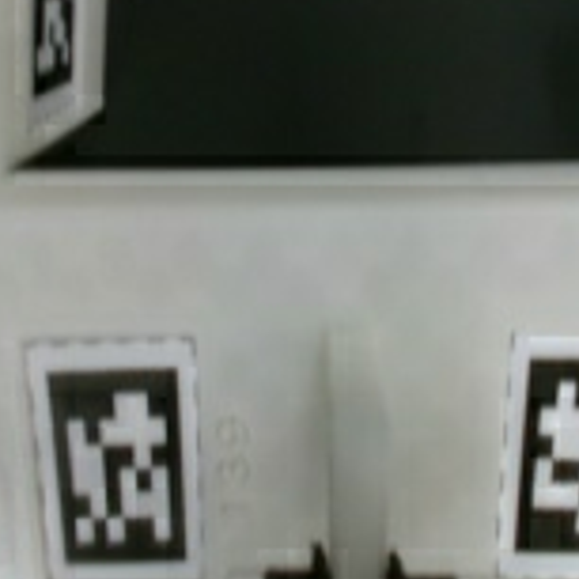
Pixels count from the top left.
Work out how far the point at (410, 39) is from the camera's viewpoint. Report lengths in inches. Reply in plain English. Maybe 5.7 in.
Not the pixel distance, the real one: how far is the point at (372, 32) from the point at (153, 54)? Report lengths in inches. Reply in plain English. About 2.1 in, straight-line.
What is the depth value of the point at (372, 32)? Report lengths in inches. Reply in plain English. 5.7 in, roughly.
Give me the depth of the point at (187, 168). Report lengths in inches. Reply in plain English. The camera is 6.0 in from the point at (187, 168).
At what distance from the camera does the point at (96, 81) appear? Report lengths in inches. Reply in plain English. The camera is 5.8 in from the point at (96, 81).
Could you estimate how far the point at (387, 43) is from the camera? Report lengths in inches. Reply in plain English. I'd estimate 5.7 in.
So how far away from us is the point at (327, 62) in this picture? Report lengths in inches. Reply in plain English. I'd estimate 5.8 in.
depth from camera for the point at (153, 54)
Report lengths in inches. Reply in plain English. The camera is 5.9 in from the point at (153, 54).
